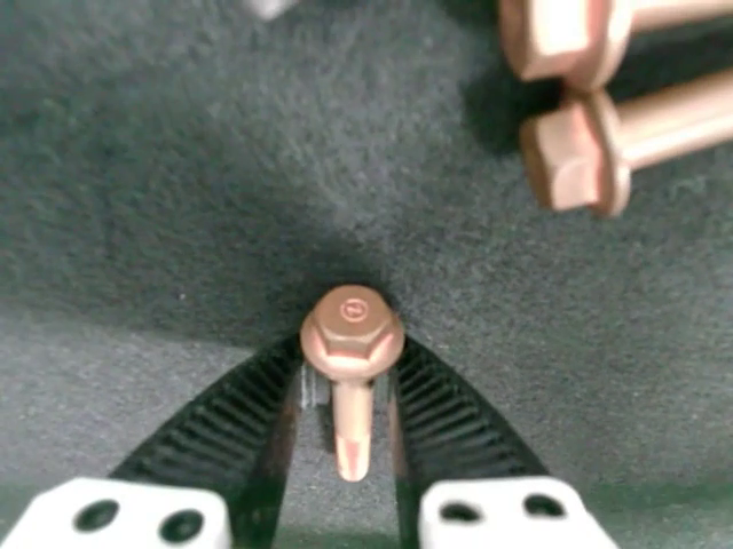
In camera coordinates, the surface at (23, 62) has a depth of 2.8 inches.
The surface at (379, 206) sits 3.5 inches from the camera.
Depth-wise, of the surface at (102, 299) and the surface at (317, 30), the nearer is the surface at (317, 30).
